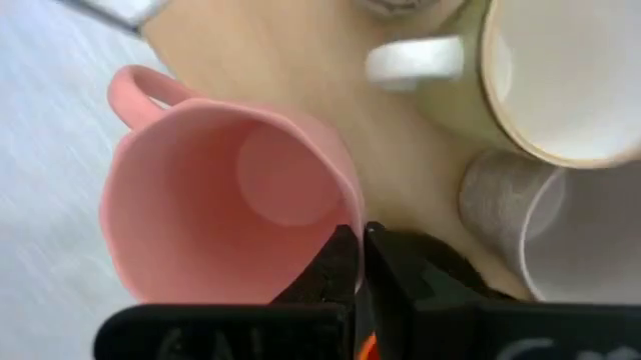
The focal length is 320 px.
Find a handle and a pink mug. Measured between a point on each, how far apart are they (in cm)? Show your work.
Handle: at (406, 61), depth ~ 14.2 cm
Pink mug: at (232, 190), depth ~ 16.1 cm
Difference across the image ~ 10.0 cm
Depth difference = 16.1 - 14.2 = 1.9 cm
Straight-line distance = sqrt(difference across the image**2 + depth difference**2) = sqrt(10.0**2 + 1.9**2) = 10.2 cm
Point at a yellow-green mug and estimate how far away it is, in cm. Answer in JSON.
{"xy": [522, 76], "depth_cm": 12.9}
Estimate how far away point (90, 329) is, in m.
0.323
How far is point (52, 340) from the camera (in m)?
0.324
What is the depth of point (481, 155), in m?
0.248
